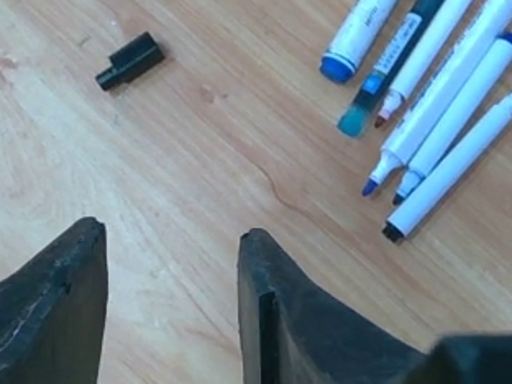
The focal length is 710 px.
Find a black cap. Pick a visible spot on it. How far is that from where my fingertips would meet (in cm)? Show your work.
Where the fingertips would meet: pixel (169, 240), depth: about 14.9 cm
Black cap: pixel (140, 56), depth: about 32.8 cm
Forward = object depth - fingertip depth = 32.8 - 14.9 = 17.9 cm
Right of the fingertips: about -2.1 cm
Down from the fingertips: about -6.4 cm
Total distance = sqrt(forward^2 + right^2 + down^2) = sqrt(17.9^2 + (-2.1)^2 + (-6.4)^2) = 19.1 cm
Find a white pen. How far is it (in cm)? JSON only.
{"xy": [453, 166], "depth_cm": 28.4}
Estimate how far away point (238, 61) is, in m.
0.328
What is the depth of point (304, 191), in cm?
30.5
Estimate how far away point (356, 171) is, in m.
0.302
